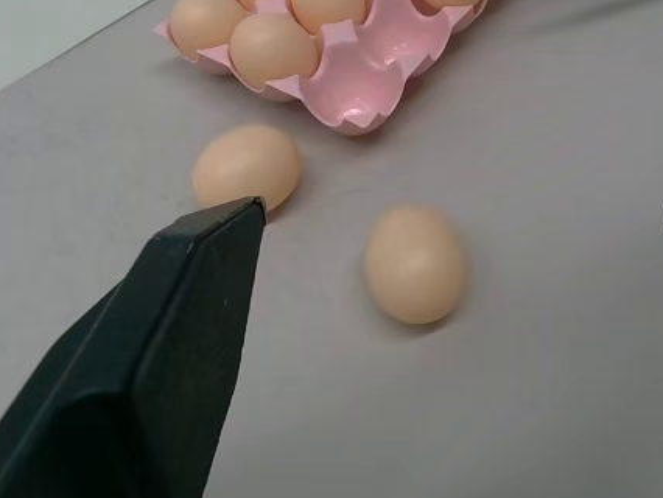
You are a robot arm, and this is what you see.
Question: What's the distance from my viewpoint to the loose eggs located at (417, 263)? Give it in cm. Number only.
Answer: 21.0

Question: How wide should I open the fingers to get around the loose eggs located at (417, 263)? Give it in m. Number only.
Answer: 0.038

